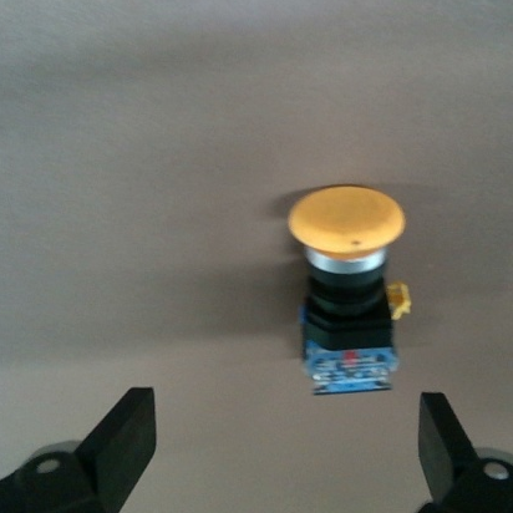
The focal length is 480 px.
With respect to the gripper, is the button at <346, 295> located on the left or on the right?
Easy: right.
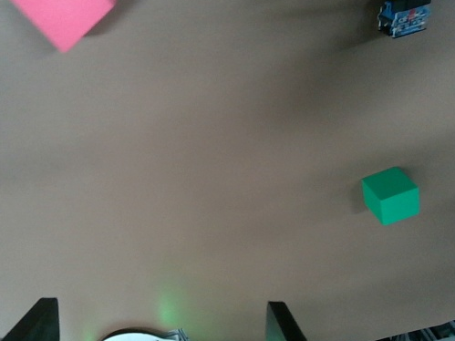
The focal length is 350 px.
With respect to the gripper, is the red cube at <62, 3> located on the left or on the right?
Easy: left.
